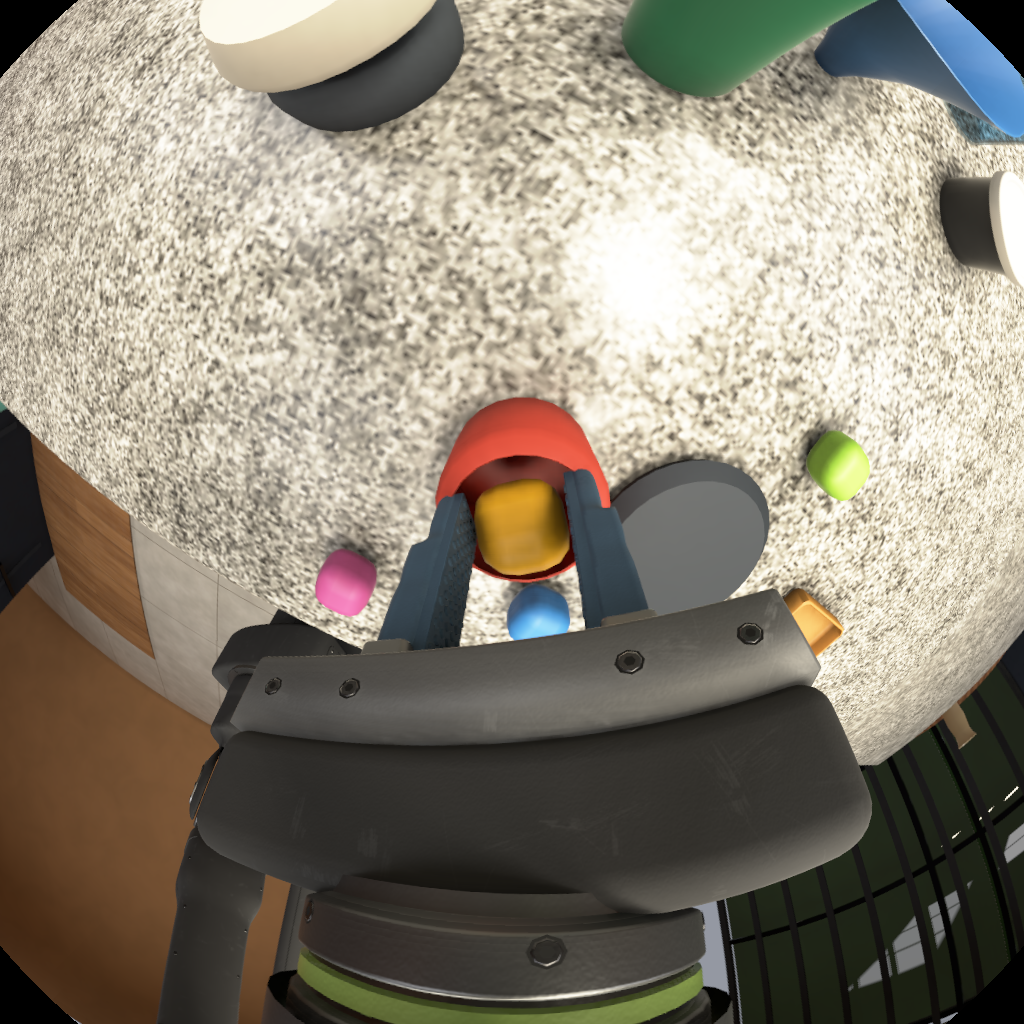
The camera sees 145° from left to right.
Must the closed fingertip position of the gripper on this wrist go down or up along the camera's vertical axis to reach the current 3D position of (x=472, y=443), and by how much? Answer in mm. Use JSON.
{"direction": "up", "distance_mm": 22}

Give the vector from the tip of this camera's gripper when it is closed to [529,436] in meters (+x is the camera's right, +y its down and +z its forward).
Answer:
(0.004, -0.024, -0.012)

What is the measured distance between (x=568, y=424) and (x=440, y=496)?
0.06m

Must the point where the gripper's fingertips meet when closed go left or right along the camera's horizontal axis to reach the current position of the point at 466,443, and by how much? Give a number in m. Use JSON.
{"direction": "left", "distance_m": 0.020}

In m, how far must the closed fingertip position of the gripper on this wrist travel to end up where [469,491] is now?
0.06

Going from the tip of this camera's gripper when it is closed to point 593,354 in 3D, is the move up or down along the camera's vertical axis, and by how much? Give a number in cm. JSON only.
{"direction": "up", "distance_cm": 6.9}

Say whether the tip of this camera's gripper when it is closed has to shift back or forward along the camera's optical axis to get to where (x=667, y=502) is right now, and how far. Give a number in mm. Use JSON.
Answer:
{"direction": "forward", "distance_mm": 40}

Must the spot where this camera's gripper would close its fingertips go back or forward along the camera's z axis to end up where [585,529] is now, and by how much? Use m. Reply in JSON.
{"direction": "back", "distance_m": 0.042}

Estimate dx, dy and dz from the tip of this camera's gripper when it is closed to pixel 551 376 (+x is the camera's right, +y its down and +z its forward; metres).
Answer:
(0.016, -0.059, 0.024)

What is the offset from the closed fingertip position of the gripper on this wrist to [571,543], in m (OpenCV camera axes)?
(0.025, 0.018, 0.032)

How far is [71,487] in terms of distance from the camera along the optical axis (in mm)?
1250

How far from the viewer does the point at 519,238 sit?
5.73 inches

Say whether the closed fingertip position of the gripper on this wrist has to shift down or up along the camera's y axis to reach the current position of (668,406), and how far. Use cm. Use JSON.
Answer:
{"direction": "up", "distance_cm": 4.9}

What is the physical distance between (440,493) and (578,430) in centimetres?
6.5

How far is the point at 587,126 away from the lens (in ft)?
0.38

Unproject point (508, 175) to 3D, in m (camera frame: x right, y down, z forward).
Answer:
(-0.001, -0.142, 0.130)

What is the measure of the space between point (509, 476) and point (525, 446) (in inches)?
2.47

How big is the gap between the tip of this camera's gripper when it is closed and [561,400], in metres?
0.06

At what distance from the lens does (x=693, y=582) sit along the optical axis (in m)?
0.22

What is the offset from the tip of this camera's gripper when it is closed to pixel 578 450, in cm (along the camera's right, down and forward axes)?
(2.2, -2.0, -0.8)
